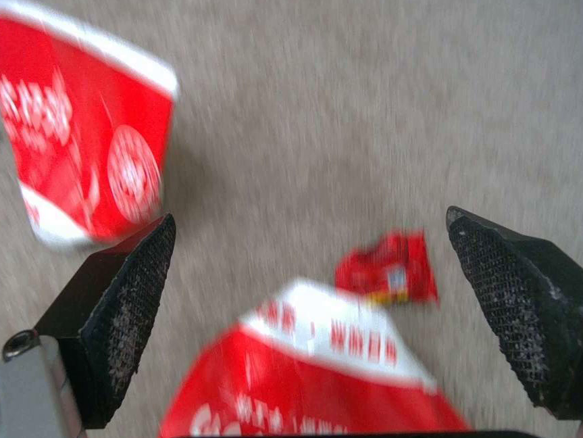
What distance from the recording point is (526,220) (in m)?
0.326

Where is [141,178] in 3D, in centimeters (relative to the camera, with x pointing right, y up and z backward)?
(-9.0, 1.8, -19.4)

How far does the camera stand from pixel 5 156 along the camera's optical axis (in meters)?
0.253

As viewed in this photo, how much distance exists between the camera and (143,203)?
0.199 metres

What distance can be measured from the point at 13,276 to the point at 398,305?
0.283 meters

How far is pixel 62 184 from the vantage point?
21.2 centimetres

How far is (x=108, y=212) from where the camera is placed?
0.204 meters

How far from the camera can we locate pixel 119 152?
0.639 ft

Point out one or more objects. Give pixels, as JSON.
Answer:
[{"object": "crumpled red-and-white wrapper", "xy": [317, 376]}, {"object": "small red scrap", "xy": [391, 272]}]

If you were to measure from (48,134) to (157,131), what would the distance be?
0.093 meters

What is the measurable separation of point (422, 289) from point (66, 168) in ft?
0.894

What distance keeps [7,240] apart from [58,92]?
3.65 inches

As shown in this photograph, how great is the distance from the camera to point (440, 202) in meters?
0.309

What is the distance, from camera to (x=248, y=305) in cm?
24.1

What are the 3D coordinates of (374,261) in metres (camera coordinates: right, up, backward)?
(0.068, -0.026, -0.272)
